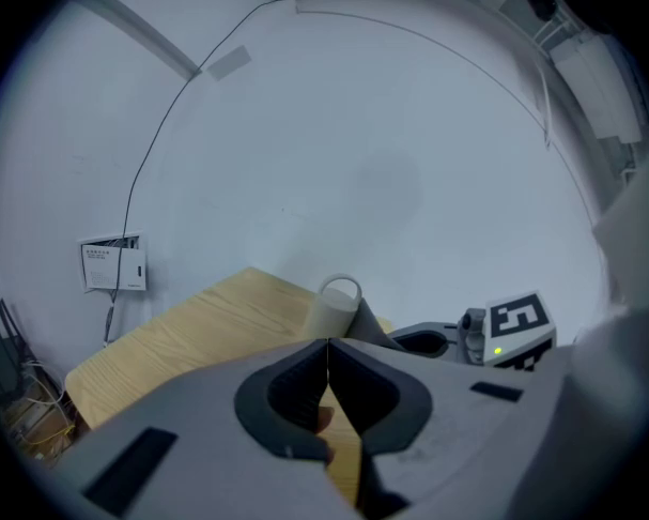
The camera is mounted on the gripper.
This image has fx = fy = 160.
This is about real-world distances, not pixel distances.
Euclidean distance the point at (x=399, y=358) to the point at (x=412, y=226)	55cm.
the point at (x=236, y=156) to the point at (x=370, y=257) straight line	63cm.
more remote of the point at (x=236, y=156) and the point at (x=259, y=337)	The point at (x=236, y=156).
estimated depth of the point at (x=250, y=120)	47cm.
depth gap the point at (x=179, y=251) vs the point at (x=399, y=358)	53cm.
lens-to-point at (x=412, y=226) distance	52cm.
